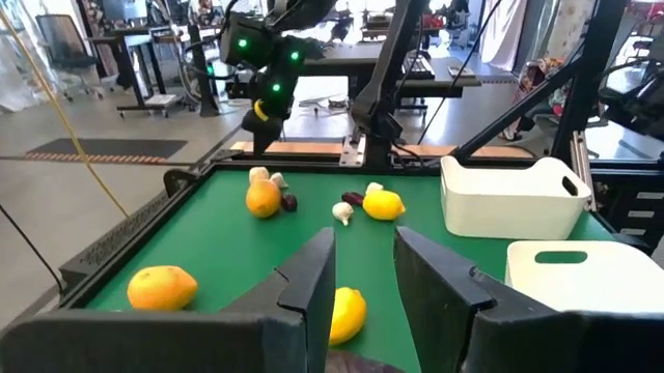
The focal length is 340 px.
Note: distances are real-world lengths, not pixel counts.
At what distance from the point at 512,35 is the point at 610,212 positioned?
5156mm

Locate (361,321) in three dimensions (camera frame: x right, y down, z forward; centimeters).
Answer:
(2.9, 14.3, 36.4)

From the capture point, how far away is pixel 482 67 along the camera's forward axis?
5292 mm

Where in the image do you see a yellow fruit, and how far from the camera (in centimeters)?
(347,314), 35.2 centimeters

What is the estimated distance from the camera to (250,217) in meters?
0.587

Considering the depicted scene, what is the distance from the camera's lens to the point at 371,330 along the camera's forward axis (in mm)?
379

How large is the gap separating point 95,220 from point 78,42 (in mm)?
4021

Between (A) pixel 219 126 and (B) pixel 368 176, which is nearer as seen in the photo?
(B) pixel 368 176

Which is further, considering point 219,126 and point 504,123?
point 219,126

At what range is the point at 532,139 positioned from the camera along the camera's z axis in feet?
8.968

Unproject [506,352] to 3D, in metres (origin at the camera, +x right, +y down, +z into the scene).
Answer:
(0.025, 0.024, 0.049)

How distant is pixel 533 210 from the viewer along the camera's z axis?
471 mm

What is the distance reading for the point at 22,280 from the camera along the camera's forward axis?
5.538ft

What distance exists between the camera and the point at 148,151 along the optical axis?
3070 mm

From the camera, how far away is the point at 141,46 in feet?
13.296

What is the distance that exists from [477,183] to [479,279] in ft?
1.843

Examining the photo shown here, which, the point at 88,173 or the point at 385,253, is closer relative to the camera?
the point at 385,253

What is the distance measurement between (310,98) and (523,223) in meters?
4.025
